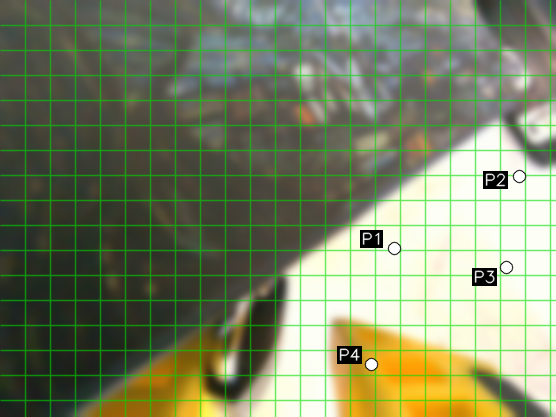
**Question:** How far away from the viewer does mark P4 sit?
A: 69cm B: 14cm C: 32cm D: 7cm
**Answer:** D

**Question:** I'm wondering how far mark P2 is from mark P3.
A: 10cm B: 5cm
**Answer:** A

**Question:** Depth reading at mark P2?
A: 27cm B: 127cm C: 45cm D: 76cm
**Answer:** A

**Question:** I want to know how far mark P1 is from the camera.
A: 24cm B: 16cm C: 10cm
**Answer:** B

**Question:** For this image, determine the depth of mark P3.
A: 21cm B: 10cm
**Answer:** A

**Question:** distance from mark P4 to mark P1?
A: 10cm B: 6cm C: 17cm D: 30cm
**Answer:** A

